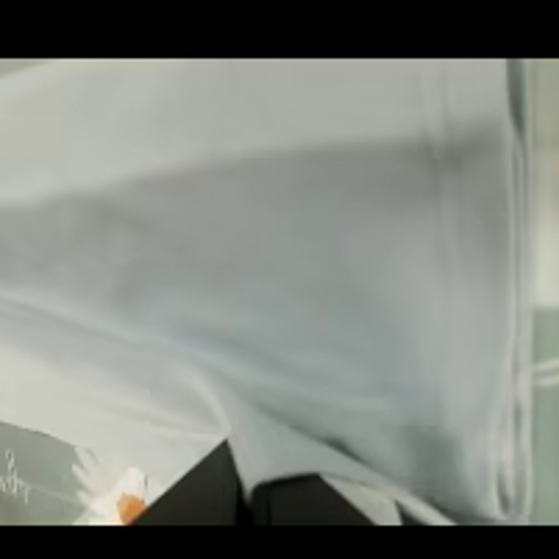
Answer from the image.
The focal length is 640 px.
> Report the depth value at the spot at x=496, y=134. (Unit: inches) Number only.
7.2
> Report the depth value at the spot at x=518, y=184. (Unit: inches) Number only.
7.3
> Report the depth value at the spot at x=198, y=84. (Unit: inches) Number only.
9.2
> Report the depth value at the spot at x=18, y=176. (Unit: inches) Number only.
12.4
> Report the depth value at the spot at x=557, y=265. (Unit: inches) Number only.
7.4
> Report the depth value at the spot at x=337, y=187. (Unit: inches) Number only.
8.5
